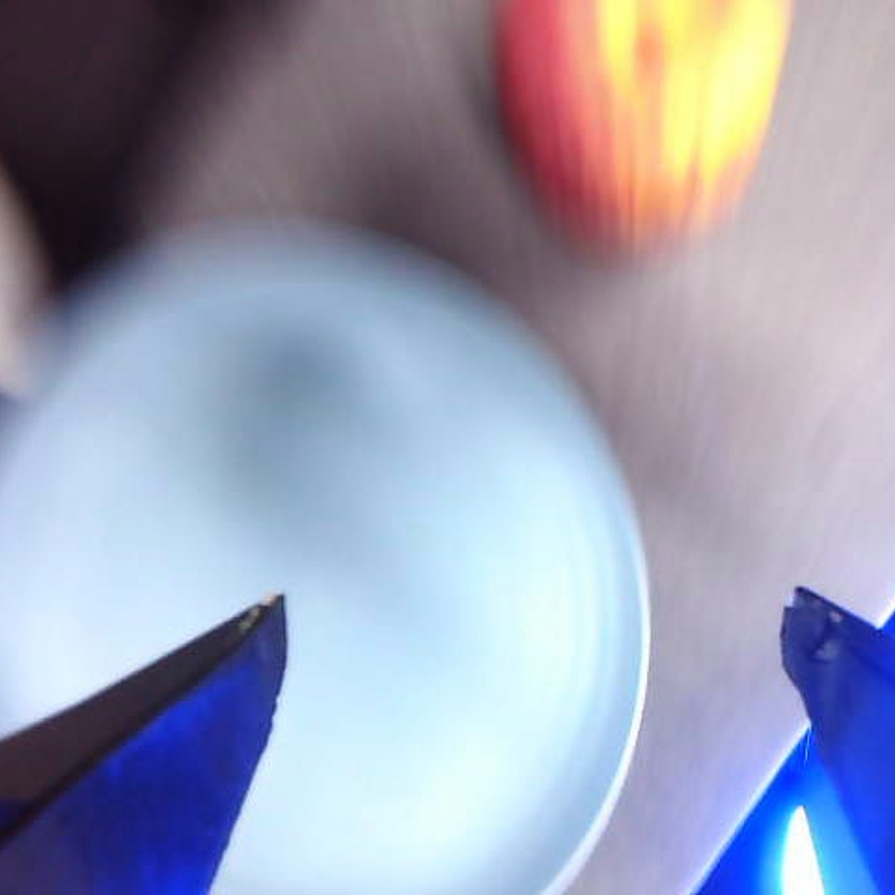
With the plate seen at x=304, y=562 as the goal, is the required motion of the apple seen at x=647, y=103 to the left or to the right in the image?
A) right B) left
=> B)
Using the apple seen at x=647, y=103 as the anchor, which vertical direction in the image is the plate seen at x=304, y=562? Pick up or down.
A) down B) up
=> A)
